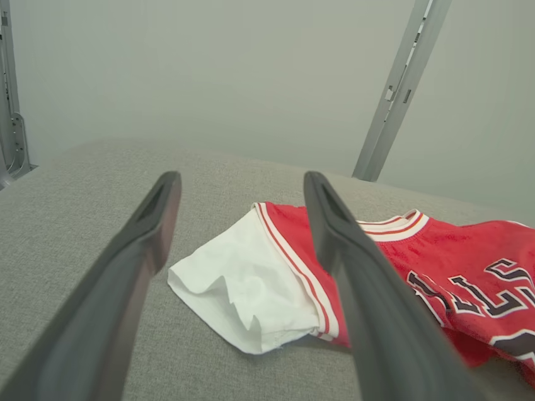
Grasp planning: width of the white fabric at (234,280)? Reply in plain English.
To fit around the white fabric at (234,280), the fingers should spread 89 mm.
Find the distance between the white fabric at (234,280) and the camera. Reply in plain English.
The white fabric at (234,280) sits 276 mm from the camera.
